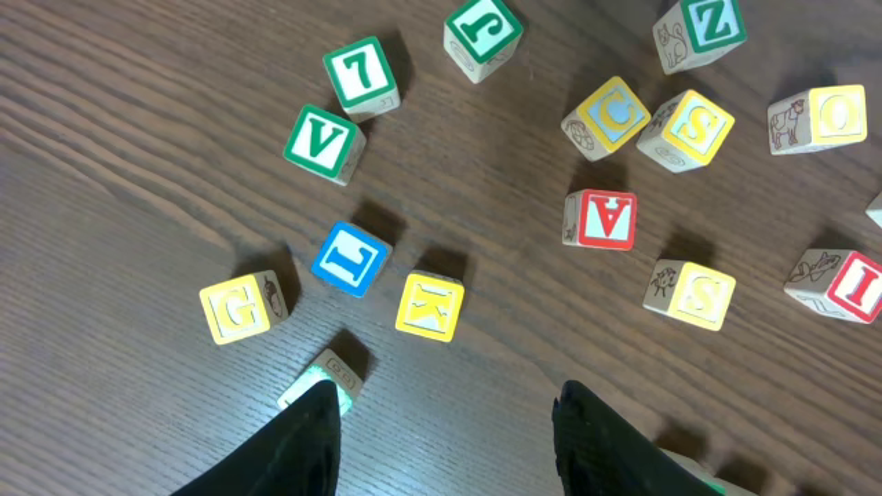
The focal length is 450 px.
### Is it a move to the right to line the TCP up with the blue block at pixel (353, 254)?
No.

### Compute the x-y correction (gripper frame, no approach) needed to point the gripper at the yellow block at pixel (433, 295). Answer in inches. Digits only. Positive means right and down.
(-0.2, 1.9)

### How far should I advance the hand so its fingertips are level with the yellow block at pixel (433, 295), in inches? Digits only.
4.9

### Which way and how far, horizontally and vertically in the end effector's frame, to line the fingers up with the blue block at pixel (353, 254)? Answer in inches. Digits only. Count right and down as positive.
(-1.8, 1.2)

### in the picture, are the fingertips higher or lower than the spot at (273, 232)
Lower.

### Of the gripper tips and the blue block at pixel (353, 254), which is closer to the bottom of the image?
The gripper tips.

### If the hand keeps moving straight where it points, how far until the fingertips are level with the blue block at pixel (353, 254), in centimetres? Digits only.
13.2

